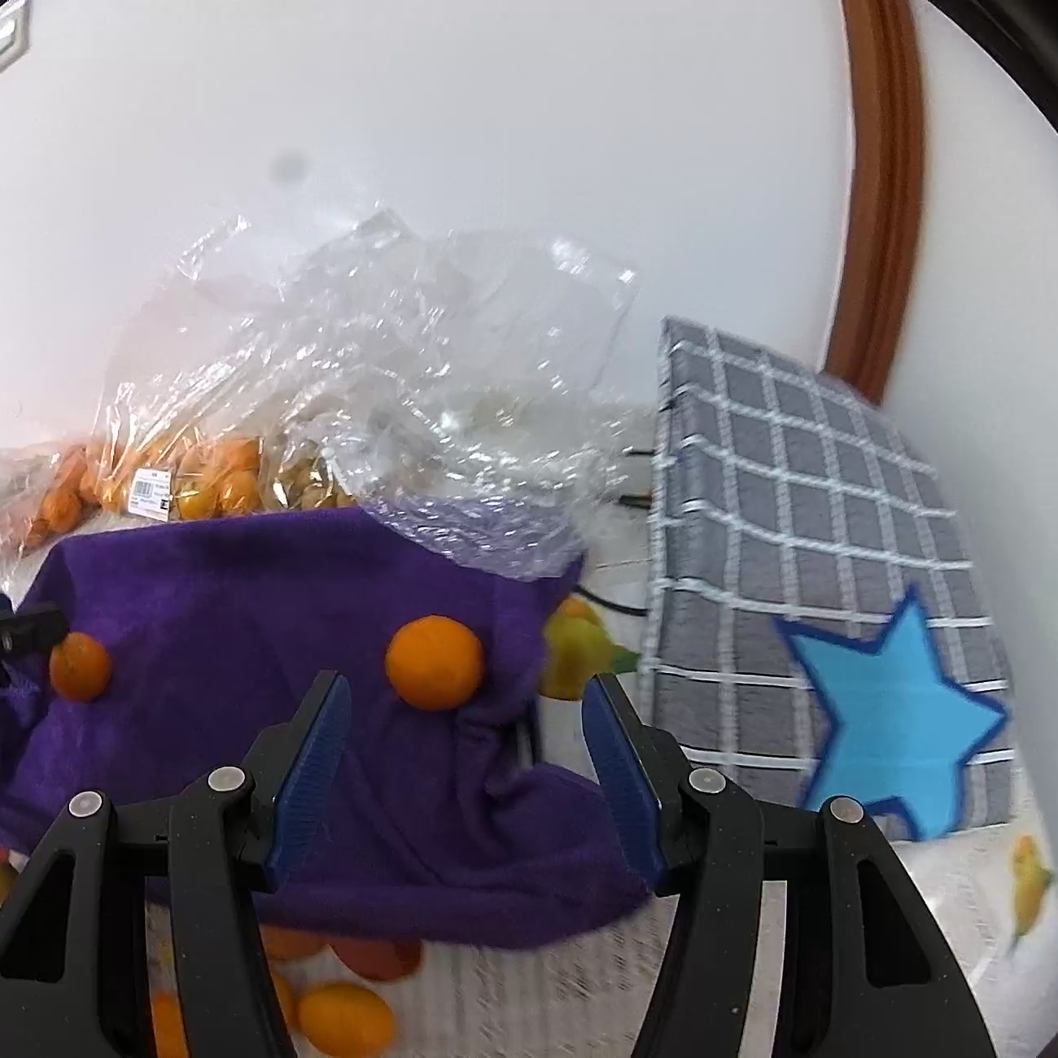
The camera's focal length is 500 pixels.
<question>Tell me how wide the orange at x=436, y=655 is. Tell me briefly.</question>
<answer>Edge to edge, the orange at x=436, y=655 spans 0.043 m.</answer>
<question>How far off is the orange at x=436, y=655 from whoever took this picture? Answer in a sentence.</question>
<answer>Relative to the camera, the orange at x=436, y=655 sits at a depth of 0.208 m.</answer>
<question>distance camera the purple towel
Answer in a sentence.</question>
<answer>Relative to the camera, the purple towel sits at a depth of 0.266 m.</answer>
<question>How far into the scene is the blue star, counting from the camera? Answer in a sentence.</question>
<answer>By my estimate, the blue star is 0.177 m from the camera.</answer>
